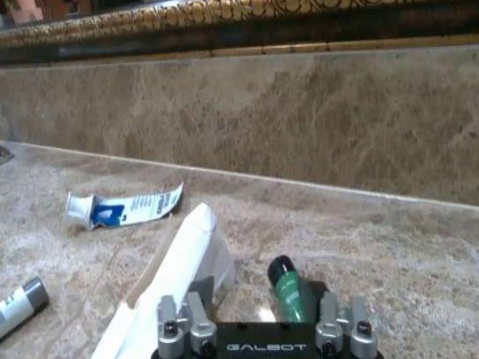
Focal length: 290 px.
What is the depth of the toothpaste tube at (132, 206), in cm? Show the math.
Physical size ≈ 13.3 cm
Endpoints: (66, 212), (177, 203)
Apparent size = √((177 − 66)² + (212 − 203)²) = 111 px
Distance = focal length × physical size / apparent size = 290 × 13.3 / 111 = 34.7 cm
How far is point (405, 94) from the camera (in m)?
0.29
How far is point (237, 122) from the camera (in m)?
0.39
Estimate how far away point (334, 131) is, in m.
0.34
